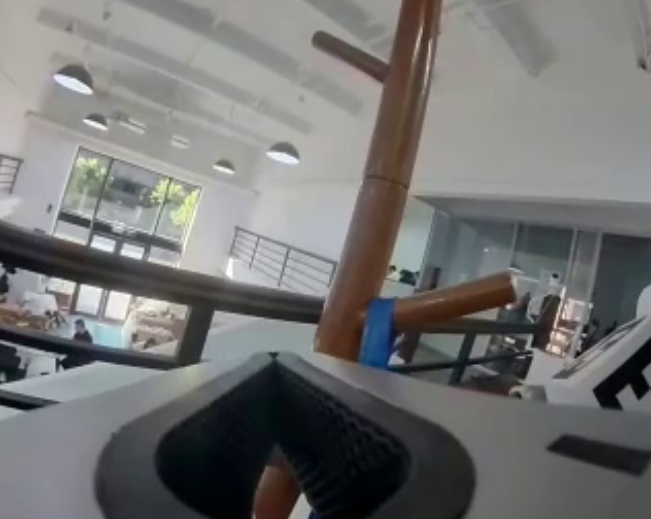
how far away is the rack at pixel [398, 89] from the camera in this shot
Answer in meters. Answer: Maybe 0.188 m.
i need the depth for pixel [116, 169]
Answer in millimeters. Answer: It's about 5765 mm away.
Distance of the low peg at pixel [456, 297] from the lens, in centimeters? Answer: It's about 16.6 cm away.
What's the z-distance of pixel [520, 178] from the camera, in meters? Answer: Somewhere near 3.485 m.
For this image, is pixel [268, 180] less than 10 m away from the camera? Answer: Yes.
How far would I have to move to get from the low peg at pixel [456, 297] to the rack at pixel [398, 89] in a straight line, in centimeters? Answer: Around 13.5 cm.
